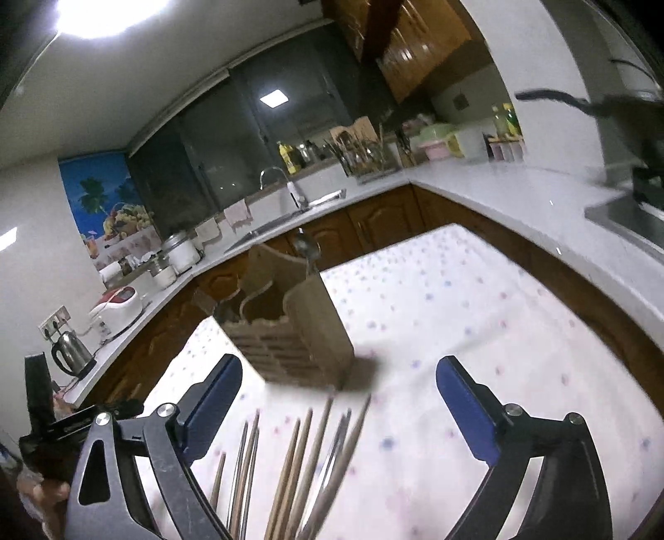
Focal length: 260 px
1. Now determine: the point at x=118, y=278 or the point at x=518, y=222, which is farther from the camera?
the point at x=118, y=278
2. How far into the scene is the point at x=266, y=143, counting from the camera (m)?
1.75 m
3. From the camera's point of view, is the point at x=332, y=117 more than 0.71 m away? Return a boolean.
true
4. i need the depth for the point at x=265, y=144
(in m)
1.76 m
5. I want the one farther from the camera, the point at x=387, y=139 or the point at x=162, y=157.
the point at x=162, y=157
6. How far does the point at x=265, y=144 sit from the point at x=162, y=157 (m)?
1.09 m
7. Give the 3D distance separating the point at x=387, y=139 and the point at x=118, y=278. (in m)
2.13 m
